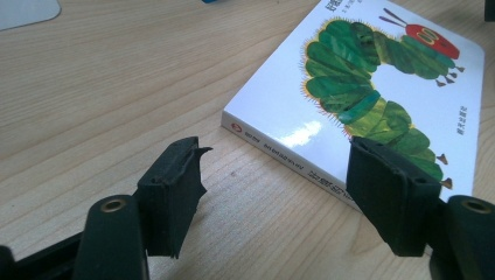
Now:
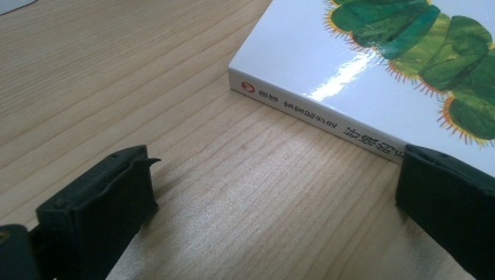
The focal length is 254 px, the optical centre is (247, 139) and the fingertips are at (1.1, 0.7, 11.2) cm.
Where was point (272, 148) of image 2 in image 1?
[254, 177]
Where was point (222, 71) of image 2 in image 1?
[219, 107]
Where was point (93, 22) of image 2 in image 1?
[108, 46]
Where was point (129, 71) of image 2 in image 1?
[139, 96]
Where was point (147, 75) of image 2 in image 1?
[155, 102]
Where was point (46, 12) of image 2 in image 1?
[63, 30]
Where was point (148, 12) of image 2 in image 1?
[159, 44]
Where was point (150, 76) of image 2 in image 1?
[157, 103]
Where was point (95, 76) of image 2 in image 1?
[108, 97]
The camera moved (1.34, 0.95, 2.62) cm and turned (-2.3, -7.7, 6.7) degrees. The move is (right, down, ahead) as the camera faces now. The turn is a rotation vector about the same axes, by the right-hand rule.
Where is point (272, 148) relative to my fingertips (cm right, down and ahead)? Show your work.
Match in image 1: (254, 177)
Lens distortion: small
Corrected for the turn = (254, 177) rotated by (2.3, 7.7, -6.7) degrees = (292, 164)
Disparity in x = 292 − 272 = 20 px
Pixels from centre = 292 − 247 = 45 px
Depth = (focal length × move right − pixels from centre × move ahead) / disparity = (254 × 1.34 − 45 × 2.62) / 20 = (340.36 − 117.9) / 20 = 222.46 / 20 = 11.1 cm
Right of the camera = (x − centre x) × depth / focal length = (272 − 247) × 11.1 / 254 = 1.1 cm
Down from the camera = (y − centre y) × depth / focal length = (148 − 139) × 11.1 / 254 = 0.4 cm
From the fingertips = (right, down, depth) − fingertips = (1.1, 0.4, 11.1) − (1.1, 0.7, 11.2) = (0.0, -0.3, -0.1) cm
Is that point where the fingertips would close? yes
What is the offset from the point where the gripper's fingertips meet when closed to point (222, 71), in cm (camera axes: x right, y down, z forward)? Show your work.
Match in image 1: (219, 107)
Lens distortion: small
Corrected for the turn = (219, 107) rotated by (2.3, 7.7, -6.7) degrees = (249, 98)
Disparity in x = 249 − 222 = 27 px
Pixels from centre = 249 − 247 = 2 px
Depth = (focal length × move right − pixels from centre × move ahead) / disparity = (254 × 1.34 − 2 × 2.62) / 27 = (340.36 − 5.24) / 27 = 335.12 / 27 = 12.4 cm
Right of the camera = (x − centre x) × depth / focal length = (222 − 247) × 12.4 / 254 = -1.2 cm
Down from the camera = (y − centre y) × depth / focal length = (71 − 139) × 12.4 / 254 = -3.3 cm
From the fingertips = (right, down, depth) − fingertips = (-1.2, -3.3, 12.4) − (1.1, 0.7, 11.2) = (-2.3, -4.0, 1.2) cm
Is that point where the fingertips would close? no
